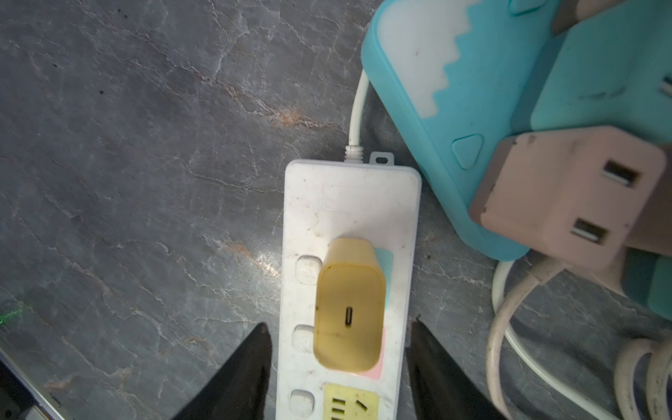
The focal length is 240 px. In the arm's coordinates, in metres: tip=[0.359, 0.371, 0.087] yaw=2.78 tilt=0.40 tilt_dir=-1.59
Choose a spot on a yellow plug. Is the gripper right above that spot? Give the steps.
Yellow plug: pixel (349, 305)
Going straight down, the gripper lands at: (338, 333)
Gap right in the picture ≈ 0.004 m
Gap up in the picture ≈ 0.012 m
Picture right, in the arm's axes = (cos(yaw), sin(yaw)) = (cos(2.78), sin(2.78)) = (-0.935, 0.354)
Picture up, in the arm's axes = (-sin(yaw), cos(yaw)) = (-0.354, -0.935)
Move = gap right × picture right + gap up × picture up = 0.004 × (-0.935, 0.354) + 0.012 × (-0.354, -0.935) = (-0.008, -0.010) m
Goal = tip + move = (0.359, 0.371) + (-0.008, -0.010) = (0.351, 0.361) m
Length of the move = √((-0.008)² + (-0.010)²) = 0.013 m
Lined up (within 0.02 m)? 0.013 < 0.02, so yes
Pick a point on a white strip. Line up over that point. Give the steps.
White strip: pixel (351, 196)
Going straight down, the gripper lands at: (338, 333)
Gap right in the picture ≈ 0.002 m
Gap up in the picture ≈ 0.053 m
Picture right, in the arm's axes = (cos(yaw), sin(yaw)) = (cos(2.78), sin(2.78)) = (-0.935, 0.354)
Picture up, in the arm's axes = (-sin(yaw), cos(yaw)) = (-0.354, -0.935)
Move = gap right × picture right + gap up × picture up = 0.002 × (-0.935, 0.354) + 0.053 × (-0.354, -0.935) = (-0.021, -0.049) m
Goal = tip + move = (0.359, 0.371) + (-0.021, -0.049) = (0.338, 0.322) m
Length of the move = √((-0.021)² + (-0.049)²) = 0.053 m
Lined up before moving (within 0.02 m)? 0.053 ≥ 0.02, so no
